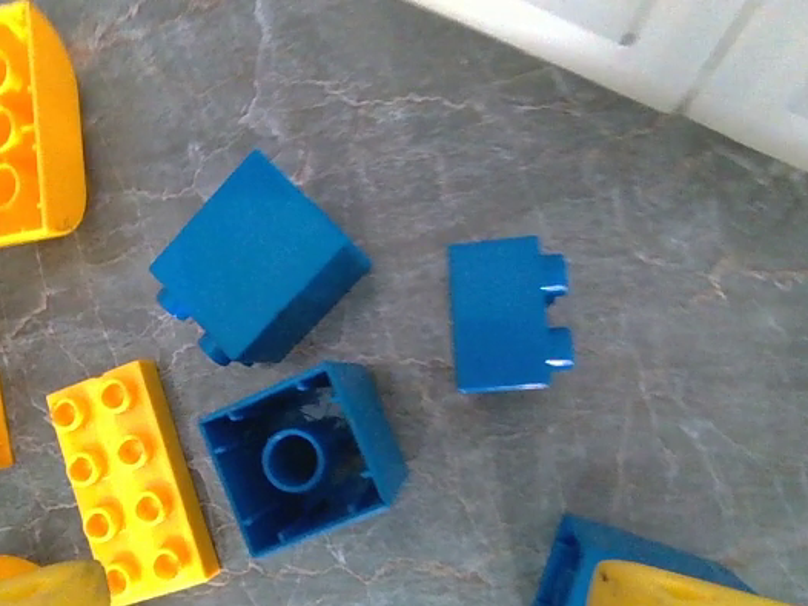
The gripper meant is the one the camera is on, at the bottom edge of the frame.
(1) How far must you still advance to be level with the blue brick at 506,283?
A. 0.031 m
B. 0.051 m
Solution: B
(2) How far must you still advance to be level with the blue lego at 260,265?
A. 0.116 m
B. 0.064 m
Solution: B
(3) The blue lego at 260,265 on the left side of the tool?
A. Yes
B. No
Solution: A
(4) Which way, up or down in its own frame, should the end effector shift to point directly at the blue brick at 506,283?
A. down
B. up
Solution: B
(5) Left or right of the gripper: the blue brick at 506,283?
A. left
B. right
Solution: B
